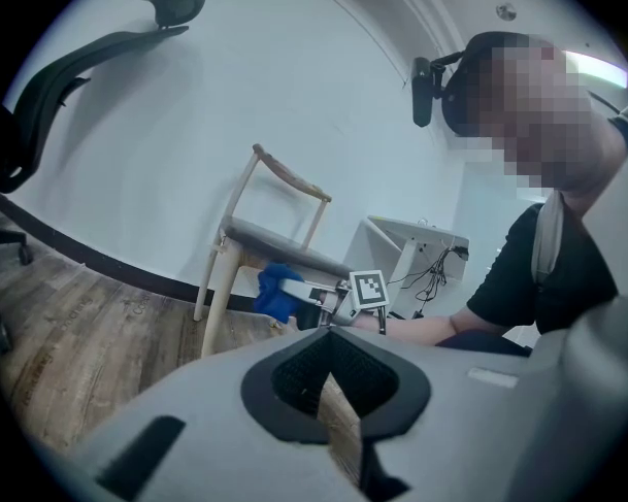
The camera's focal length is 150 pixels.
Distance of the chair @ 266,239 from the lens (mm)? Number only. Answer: 258
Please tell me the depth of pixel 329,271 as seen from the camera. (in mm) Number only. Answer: 356
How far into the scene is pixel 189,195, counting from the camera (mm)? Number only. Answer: 497
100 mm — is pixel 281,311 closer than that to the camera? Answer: No.
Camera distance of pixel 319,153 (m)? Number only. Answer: 0.724
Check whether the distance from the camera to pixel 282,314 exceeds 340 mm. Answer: No.
